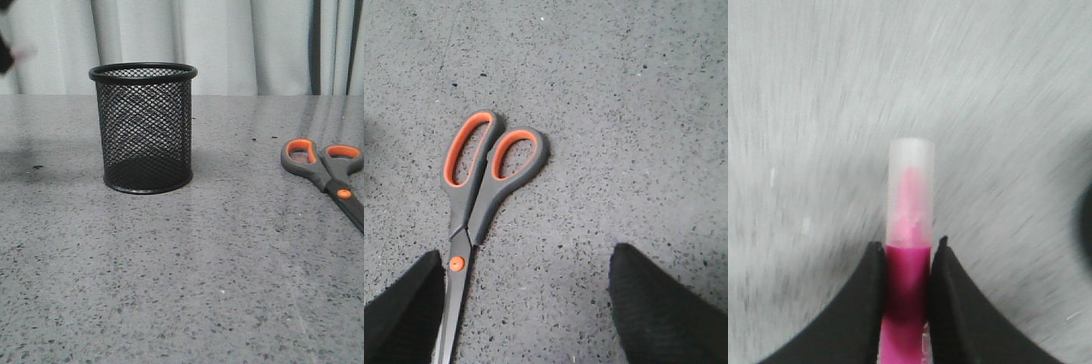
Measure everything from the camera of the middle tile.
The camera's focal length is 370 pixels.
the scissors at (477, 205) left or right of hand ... left
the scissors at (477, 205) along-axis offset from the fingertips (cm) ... 13.7
